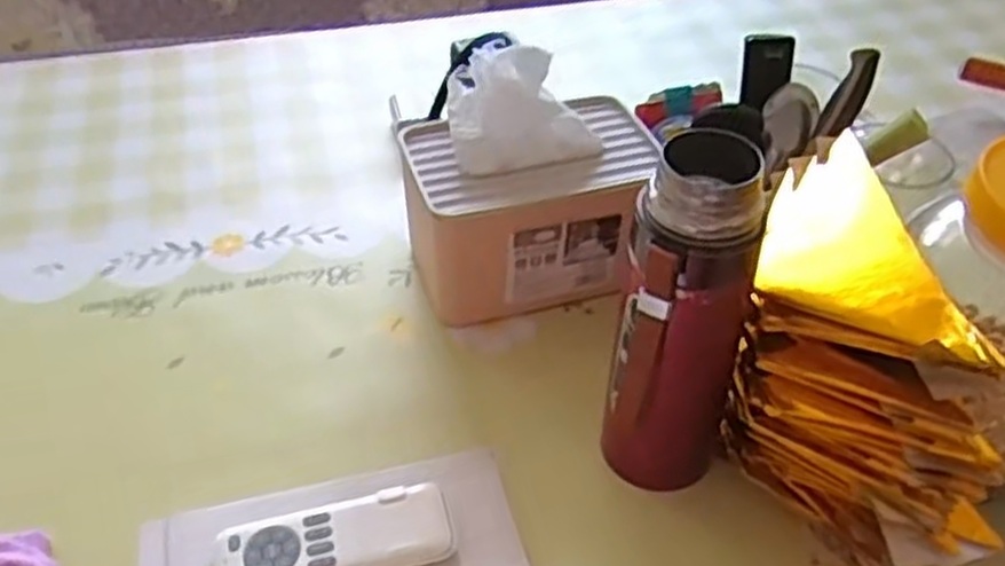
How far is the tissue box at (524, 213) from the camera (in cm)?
62.2
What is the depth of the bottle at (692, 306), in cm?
47.1
